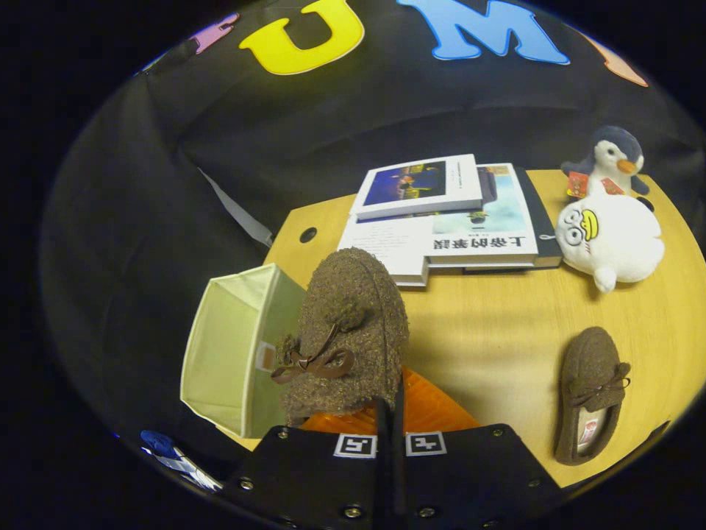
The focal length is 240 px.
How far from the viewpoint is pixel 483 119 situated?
39.6 cm

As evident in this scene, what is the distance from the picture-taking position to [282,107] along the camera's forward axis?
19.82 inches

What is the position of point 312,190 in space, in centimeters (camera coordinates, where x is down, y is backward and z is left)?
(-28.0, -75.6, 14.1)

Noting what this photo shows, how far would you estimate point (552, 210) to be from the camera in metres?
0.349

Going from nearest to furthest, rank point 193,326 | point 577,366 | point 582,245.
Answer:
point 577,366, point 582,245, point 193,326

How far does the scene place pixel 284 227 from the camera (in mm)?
741

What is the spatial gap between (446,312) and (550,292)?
0.174 m

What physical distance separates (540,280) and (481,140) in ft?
1.338

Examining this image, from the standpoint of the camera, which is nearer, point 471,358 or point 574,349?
point 574,349

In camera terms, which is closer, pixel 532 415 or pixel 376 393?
pixel 376 393

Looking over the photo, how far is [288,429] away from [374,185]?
1.565 ft

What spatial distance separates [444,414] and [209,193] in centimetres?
109.9

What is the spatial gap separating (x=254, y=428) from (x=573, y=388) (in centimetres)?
38.8

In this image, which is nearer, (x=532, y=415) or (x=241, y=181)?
(x=532, y=415)

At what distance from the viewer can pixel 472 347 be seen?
0.955ft

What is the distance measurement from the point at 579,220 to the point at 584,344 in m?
0.198

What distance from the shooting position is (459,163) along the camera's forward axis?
39.4cm

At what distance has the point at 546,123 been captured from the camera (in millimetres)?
319

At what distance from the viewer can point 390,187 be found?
1.434 feet

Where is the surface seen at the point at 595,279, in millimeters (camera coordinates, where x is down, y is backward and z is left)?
(18, -203, -325)

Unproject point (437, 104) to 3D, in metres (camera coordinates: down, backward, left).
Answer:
(-0.424, -0.409, -0.169)

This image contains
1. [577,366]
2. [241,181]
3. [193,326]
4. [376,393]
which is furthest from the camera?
[241,181]

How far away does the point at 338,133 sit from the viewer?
21.82 inches
